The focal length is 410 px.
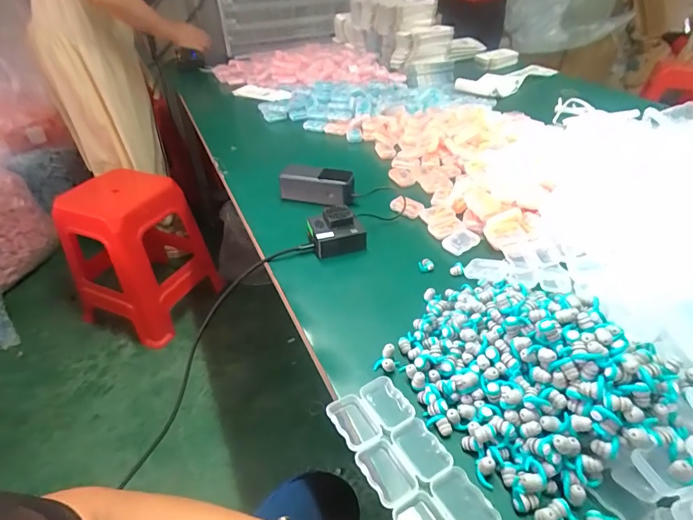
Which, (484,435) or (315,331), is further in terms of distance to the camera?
(315,331)

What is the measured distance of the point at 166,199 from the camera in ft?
4.813

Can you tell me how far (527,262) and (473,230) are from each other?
0.109 metres

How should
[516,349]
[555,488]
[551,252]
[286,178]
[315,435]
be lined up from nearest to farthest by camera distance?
[555,488]
[516,349]
[551,252]
[286,178]
[315,435]

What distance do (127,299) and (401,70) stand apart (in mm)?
1217

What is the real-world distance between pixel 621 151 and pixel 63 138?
2.530 meters

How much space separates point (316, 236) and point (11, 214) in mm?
1989

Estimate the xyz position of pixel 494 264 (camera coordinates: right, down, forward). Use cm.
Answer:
(20.4, 0.6, 57.1)

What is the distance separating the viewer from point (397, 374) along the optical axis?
0.461m

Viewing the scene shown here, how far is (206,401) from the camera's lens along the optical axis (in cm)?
128.1

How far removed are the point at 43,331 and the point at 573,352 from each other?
1.934 metres

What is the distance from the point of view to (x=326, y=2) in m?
1.925

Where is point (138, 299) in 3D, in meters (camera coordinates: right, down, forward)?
(-0.748, 0.142, 1.493)

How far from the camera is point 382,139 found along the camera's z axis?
0.972m

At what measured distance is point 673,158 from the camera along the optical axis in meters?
0.603

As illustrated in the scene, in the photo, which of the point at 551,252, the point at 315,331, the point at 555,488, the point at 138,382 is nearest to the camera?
the point at 555,488

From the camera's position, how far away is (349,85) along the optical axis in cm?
119.6

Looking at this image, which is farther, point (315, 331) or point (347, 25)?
point (347, 25)

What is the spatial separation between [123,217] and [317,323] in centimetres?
111.4

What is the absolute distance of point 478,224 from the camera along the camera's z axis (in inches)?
26.42

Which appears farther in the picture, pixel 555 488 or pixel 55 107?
pixel 55 107

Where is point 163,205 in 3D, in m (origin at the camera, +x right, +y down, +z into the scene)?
(-0.635, -0.190, 1.438)

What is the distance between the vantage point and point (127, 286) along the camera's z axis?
1.461 meters
